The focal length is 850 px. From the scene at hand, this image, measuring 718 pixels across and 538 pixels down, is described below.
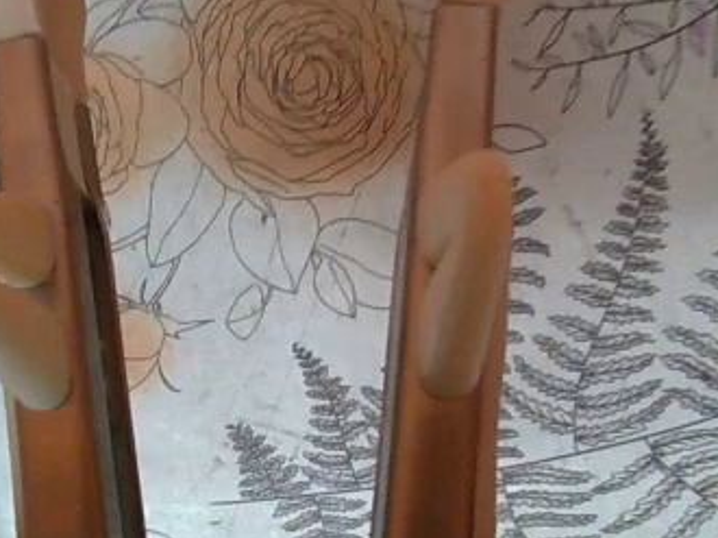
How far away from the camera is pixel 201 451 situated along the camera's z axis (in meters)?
0.152

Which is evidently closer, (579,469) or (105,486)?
(105,486)

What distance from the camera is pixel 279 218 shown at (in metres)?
0.144

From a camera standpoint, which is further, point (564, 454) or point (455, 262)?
point (564, 454)

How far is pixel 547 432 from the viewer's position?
0.493ft

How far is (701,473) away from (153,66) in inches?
4.54

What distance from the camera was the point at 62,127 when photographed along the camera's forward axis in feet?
0.275

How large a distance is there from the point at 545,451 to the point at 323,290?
4.8 centimetres

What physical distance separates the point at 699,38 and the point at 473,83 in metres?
0.066

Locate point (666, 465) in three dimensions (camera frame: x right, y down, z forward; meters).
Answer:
(0.052, 0.034, 0.151)

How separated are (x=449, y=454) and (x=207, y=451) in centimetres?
8.6

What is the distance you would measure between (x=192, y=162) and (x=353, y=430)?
55 millimetres

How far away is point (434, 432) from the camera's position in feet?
0.249

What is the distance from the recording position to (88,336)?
3.07 inches

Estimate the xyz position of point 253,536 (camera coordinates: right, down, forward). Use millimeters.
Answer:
(-20, 50, 155)

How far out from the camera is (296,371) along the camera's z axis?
0.149 metres

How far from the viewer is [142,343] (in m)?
0.148

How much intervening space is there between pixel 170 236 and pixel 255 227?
15 mm

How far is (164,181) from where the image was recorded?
0.143 metres

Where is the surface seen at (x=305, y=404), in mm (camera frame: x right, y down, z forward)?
(-10, 24, 150)

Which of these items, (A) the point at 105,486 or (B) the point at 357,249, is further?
(B) the point at 357,249
